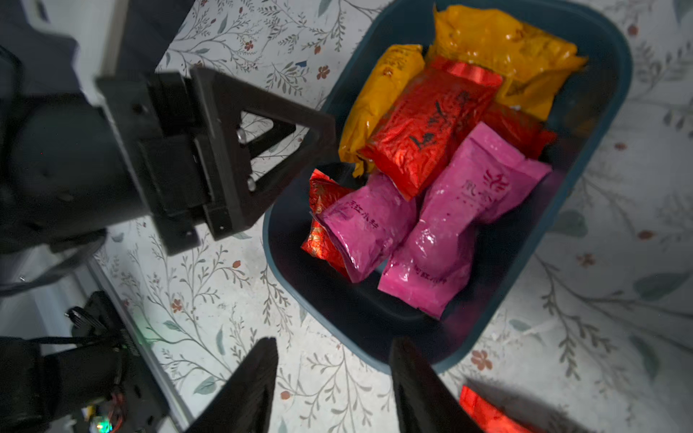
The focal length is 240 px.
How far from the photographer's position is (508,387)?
0.586 ft

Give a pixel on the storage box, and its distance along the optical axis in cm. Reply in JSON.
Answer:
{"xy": [623, 71], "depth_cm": 13.3}

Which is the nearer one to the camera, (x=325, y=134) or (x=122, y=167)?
(x=122, y=167)

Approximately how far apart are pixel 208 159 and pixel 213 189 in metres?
0.012

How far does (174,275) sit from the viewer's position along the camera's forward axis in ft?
0.992

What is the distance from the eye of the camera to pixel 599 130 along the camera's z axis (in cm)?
13.2

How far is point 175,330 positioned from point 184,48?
379 mm

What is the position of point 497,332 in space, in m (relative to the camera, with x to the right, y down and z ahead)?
(0.125, 0.086, 0.186)

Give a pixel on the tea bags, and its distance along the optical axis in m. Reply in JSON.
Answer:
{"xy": [423, 135], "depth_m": 0.163}

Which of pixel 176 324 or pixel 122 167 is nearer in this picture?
pixel 122 167

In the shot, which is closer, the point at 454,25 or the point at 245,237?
the point at 454,25

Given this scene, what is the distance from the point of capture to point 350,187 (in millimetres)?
232

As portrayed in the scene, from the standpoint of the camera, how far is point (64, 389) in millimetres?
247

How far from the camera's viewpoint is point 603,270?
172mm

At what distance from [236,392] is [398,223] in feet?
0.416

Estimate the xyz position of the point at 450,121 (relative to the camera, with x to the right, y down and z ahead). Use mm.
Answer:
(75, -56, 160)

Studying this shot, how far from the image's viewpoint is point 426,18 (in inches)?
7.49

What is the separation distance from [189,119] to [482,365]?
0.789 ft

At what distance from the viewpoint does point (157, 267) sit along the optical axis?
0.314 metres
